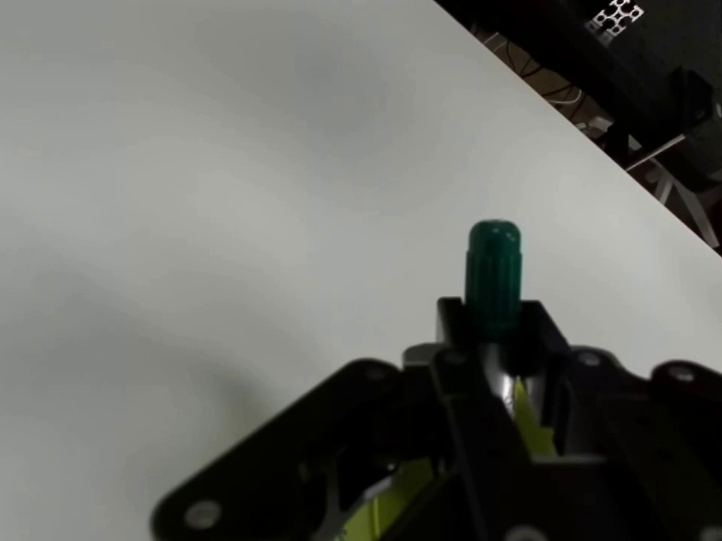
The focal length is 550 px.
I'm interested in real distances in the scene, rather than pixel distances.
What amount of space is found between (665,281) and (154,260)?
379mm

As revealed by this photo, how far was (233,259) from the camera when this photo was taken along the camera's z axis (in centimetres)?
25.2

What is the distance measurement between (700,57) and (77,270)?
0.650 metres

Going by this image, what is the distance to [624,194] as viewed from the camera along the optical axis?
446 mm

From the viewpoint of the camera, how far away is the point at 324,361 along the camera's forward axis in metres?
0.254

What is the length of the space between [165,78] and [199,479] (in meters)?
0.232

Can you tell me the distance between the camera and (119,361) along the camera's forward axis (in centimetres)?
21.3

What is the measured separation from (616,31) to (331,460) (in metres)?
0.506

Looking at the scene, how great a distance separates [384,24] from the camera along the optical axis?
0.373 metres

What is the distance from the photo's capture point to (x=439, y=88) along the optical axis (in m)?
0.376

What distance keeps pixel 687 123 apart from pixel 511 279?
1.388ft

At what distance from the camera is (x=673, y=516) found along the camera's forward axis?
0.071 m

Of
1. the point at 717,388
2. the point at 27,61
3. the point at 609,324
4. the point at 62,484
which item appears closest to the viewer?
the point at 717,388

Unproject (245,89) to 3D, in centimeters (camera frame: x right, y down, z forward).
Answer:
(-6.0, -9.5, 29.4)

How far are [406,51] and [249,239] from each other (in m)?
0.194

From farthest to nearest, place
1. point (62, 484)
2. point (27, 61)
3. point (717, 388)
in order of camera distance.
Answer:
point (27, 61)
point (62, 484)
point (717, 388)

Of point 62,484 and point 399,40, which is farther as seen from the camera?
point 399,40

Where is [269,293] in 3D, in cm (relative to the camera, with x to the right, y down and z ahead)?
(-4.1, 1.0, 25.4)

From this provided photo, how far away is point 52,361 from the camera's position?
0.203m

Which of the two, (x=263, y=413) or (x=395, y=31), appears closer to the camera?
(x=263, y=413)

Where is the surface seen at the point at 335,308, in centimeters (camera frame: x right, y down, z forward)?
(-1.2, 1.8, 26.8)

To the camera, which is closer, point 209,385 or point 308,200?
point 209,385

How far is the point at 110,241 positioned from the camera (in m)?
0.230
